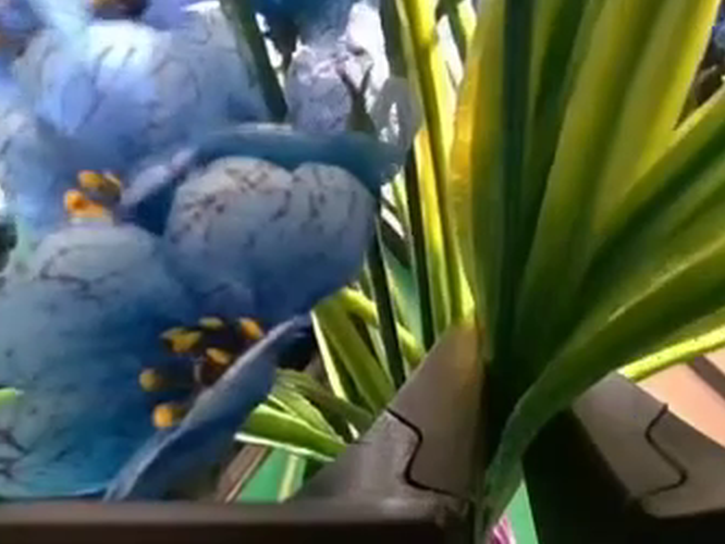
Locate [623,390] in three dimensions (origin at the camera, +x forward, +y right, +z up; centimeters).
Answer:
(7.7, 2.9, -1.3)

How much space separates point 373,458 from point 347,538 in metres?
0.03

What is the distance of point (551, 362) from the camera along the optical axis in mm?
87

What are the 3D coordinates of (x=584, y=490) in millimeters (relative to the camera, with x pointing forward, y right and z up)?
(69, 22, -22)

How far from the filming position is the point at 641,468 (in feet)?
0.20

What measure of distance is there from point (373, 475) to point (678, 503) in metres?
0.03

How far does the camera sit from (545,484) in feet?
0.28

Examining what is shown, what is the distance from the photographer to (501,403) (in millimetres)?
95

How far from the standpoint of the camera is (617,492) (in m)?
0.06

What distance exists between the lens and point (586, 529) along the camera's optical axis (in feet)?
0.23

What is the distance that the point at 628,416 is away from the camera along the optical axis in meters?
0.07

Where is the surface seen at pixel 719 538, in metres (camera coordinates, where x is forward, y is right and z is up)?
(0.043, 0.023, -0.017)

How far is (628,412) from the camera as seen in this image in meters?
0.07

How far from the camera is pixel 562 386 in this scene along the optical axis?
7.7 centimetres
